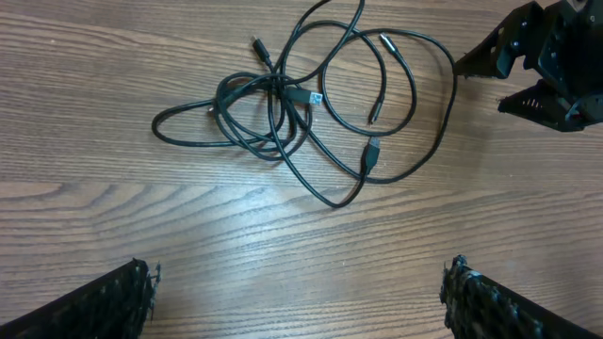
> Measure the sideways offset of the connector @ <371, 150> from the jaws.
8.1 centimetres right.
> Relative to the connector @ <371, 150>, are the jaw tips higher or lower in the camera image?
Lower.
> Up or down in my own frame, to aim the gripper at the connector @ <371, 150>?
Down.
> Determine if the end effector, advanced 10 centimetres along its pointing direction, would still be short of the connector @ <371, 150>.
Yep.
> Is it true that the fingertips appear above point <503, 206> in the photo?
Nope.
